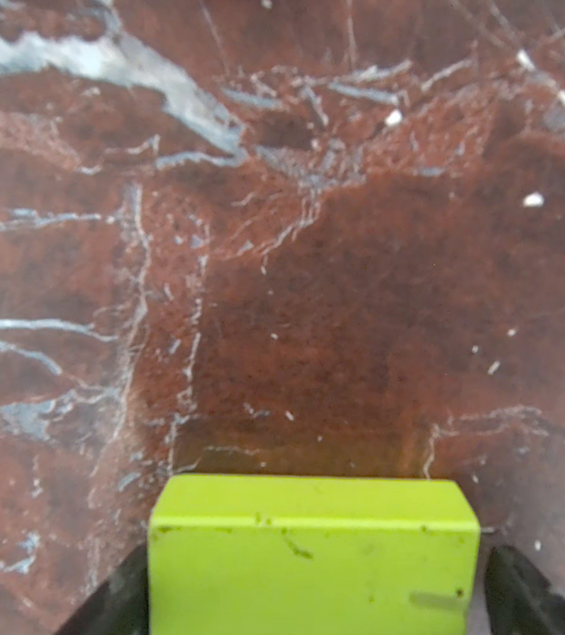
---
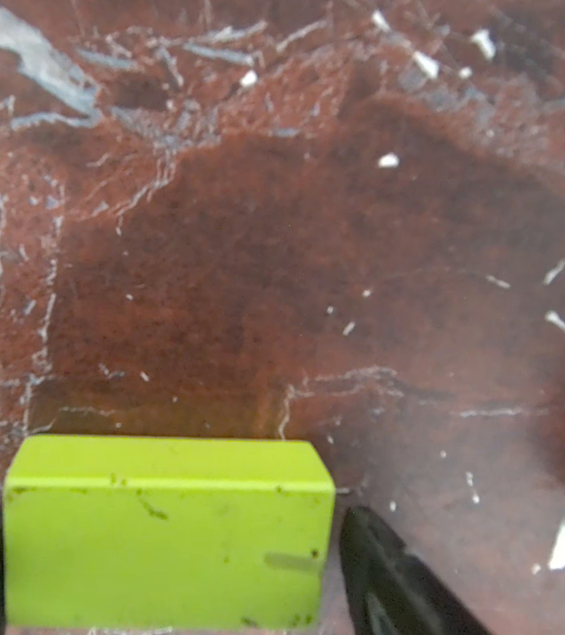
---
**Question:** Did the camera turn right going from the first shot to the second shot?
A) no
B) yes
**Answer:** B

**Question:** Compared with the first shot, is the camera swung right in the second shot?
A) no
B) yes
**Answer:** B

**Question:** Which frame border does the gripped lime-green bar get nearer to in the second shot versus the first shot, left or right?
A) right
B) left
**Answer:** B

